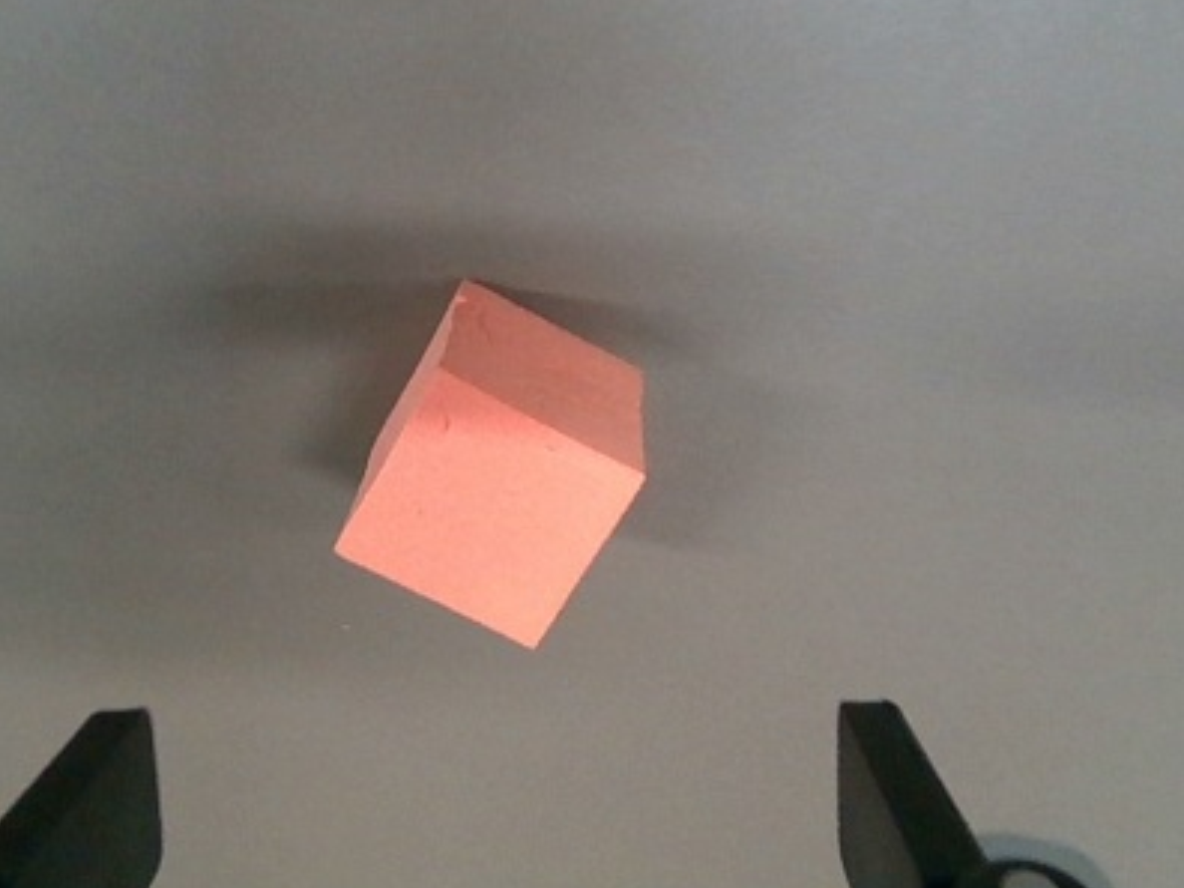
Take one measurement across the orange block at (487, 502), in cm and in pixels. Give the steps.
Physical size ~ 8.3 cm
Opposite edges: (435, 601), (576, 337)
Size in pixels = sqrt((576 - 435)**2 + (601 - 337)**2) = 299 px
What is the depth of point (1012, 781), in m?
0.389
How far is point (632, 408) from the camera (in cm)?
31.7
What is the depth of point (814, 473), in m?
0.351
